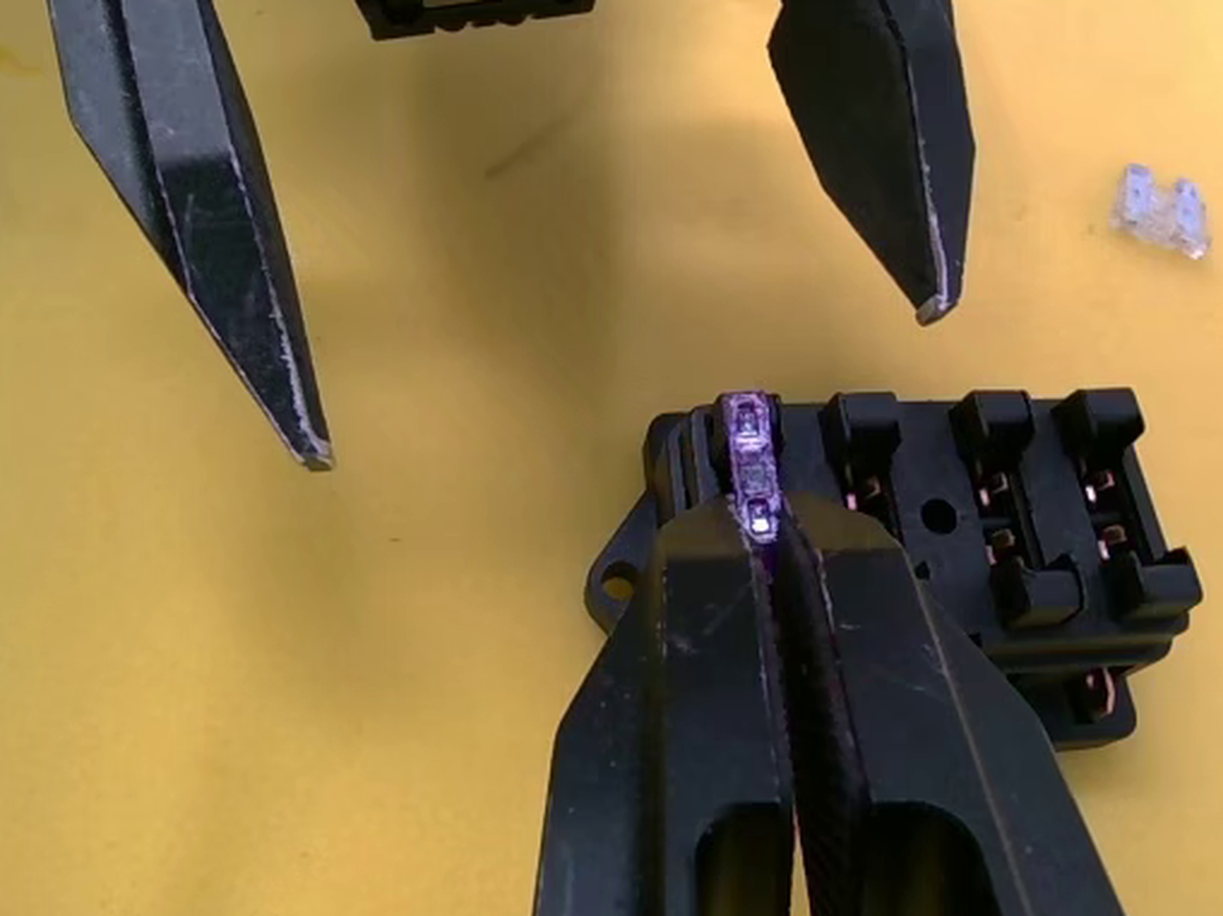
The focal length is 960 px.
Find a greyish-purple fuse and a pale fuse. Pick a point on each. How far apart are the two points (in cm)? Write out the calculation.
Greyish-purple fuse: pixel (746, 443), depth ≈ 10.7 cm
Pale fuse: pixel (1164, 212), depth ≈ 19.3 cm
Difference across the image ≈ 10.2 cm
Depth difference = 19.3 - 10.7 = 8.6 cm
Distance = √(difference across the image² + depth difference²) = √(10.2² + 8.6²) = 13.3 cm
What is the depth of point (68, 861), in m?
0.110
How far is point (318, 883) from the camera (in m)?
0.113
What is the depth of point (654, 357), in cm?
15.6
